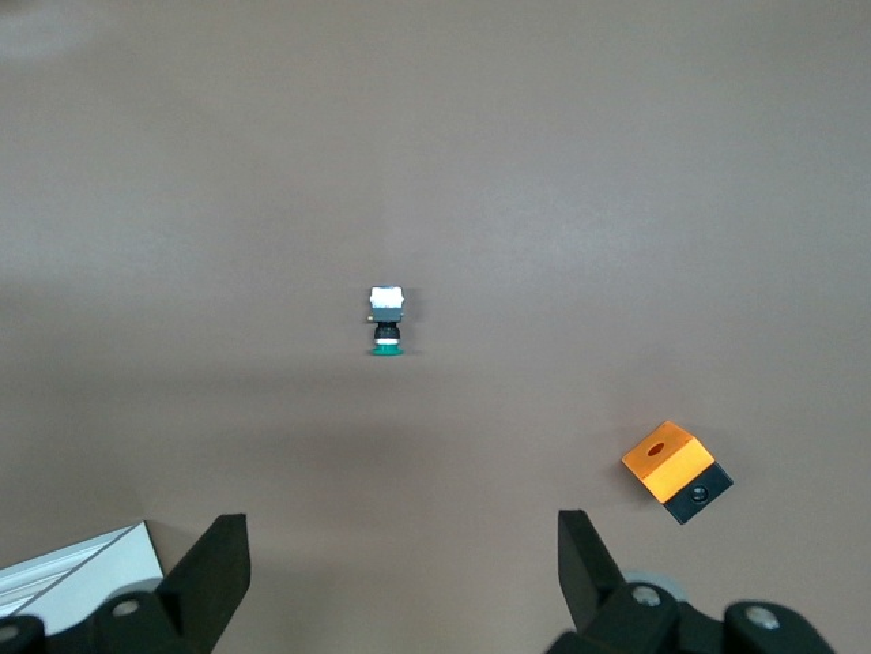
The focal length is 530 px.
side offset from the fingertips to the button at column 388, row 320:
Left: 1.6 in
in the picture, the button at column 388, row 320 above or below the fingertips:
Above
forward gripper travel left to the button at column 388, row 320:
16.9 in
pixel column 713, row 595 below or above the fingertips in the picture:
Below
